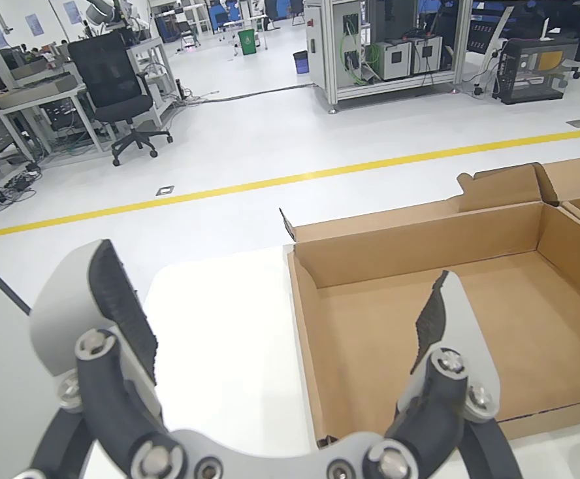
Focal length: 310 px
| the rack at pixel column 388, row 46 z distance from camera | 108.0 inches. |
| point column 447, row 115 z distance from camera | 100.6 inches. |
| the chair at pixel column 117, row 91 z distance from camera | 108.1 inches. |
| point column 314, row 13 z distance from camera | 108.7 inches. |
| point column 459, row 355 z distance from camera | 3.2 inches. |
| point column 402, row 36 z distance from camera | 117.4 inches. |
